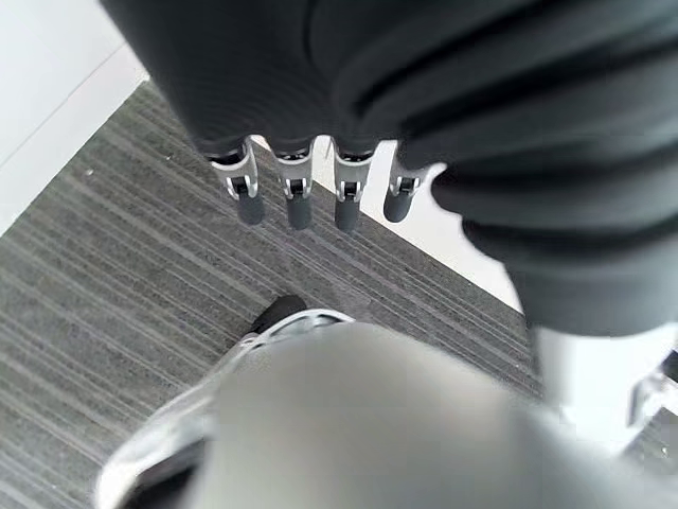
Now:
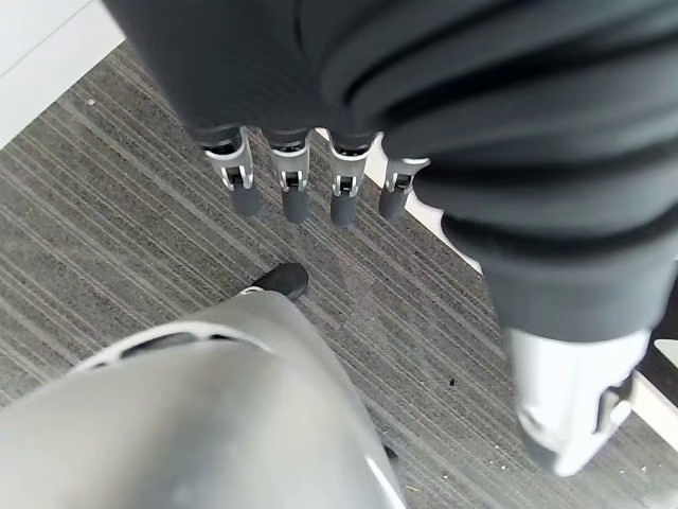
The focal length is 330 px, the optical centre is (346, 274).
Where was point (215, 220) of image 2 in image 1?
[214, 264]
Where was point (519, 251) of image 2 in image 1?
on the gripper
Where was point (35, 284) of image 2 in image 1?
[52, 348]
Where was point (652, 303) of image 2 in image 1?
moved
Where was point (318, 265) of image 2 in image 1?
[314, 294]
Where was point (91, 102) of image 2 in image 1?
[89, 172]
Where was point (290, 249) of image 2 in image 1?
[286, 282]
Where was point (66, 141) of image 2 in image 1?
[69, 211]
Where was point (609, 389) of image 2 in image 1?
moved
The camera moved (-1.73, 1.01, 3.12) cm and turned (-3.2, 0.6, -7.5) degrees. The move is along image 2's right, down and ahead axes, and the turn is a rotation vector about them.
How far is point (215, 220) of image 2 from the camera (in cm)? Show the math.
Match in image 1: (214, 264)
Lens distortion: small
With the camera's turn undone = (214, 264) rotated by (3.2, -0.6, 7.5) degrees = (213, 228)
Disparity in y = 228 − 220 = 8 px, too small to triangulate
Depth by eye ≈ 57.2 cm
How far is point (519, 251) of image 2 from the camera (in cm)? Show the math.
Match in image 1: it moves with the camera, so can't triangulate
Depth by eye ≈ 7.4 cm
